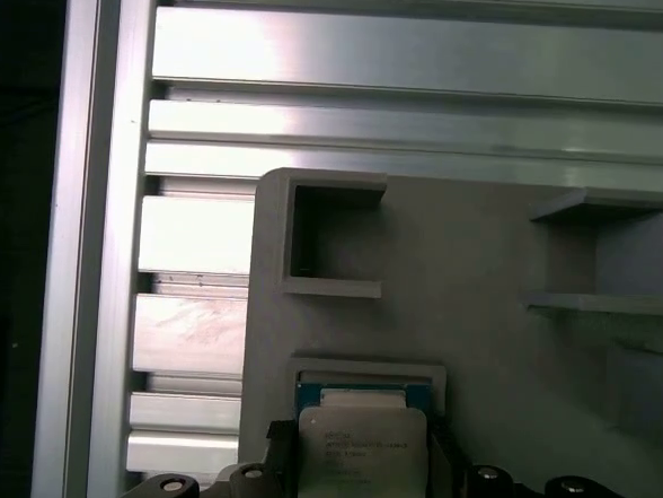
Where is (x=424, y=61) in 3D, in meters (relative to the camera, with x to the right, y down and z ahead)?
(0.039, -0.078, 0.187)

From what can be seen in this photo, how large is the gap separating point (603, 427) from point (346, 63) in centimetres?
17.8

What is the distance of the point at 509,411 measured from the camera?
0.557 ft

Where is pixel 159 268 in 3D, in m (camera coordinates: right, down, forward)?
(-0.070, 0.008, 0.182)

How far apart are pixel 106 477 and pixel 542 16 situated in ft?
0.858

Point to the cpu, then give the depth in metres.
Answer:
(362, 466), 0.142 metres

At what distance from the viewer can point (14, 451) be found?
98.9 cm

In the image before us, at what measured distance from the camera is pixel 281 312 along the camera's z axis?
0.567 ft

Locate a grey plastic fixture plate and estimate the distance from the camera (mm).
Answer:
[483,259], 174 mm

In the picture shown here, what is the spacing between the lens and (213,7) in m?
0.192

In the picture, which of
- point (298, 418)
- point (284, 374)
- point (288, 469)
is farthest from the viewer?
point (284, 374)

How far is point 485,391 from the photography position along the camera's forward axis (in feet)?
0.559

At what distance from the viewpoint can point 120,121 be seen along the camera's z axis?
0.186m

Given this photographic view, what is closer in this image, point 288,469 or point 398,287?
point 288,469

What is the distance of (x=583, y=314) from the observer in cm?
17.2

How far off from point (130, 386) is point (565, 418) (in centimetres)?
17.3

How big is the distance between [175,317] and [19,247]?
107.0 cm

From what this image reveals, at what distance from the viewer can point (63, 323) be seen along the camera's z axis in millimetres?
179

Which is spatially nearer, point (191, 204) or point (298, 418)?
point (298, 418)
